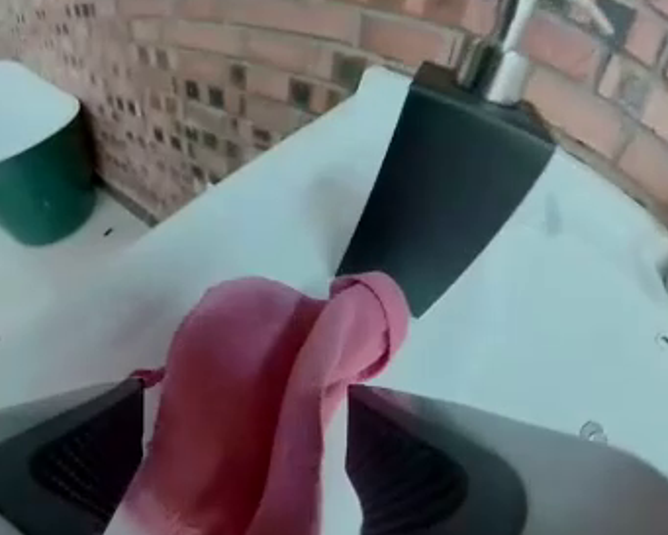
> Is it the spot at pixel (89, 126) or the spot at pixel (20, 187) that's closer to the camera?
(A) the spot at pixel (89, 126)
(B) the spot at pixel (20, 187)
(B)
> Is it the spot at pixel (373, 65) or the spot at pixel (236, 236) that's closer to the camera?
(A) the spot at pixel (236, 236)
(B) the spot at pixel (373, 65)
(A)
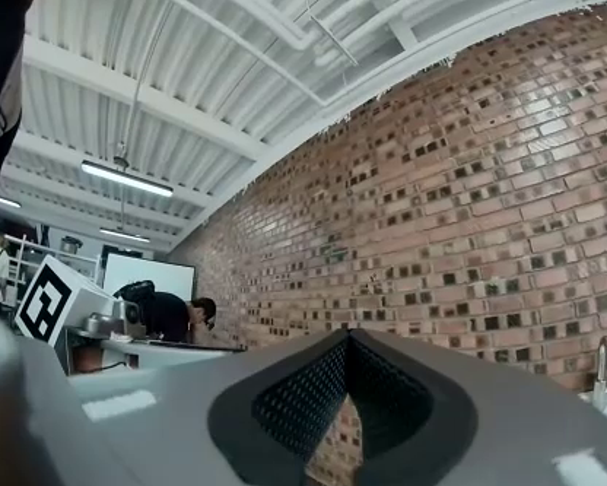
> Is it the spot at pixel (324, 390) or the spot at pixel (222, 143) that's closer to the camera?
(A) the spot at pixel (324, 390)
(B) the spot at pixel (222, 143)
(A)
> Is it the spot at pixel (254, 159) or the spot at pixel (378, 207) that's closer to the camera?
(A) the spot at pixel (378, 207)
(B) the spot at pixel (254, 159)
(A)
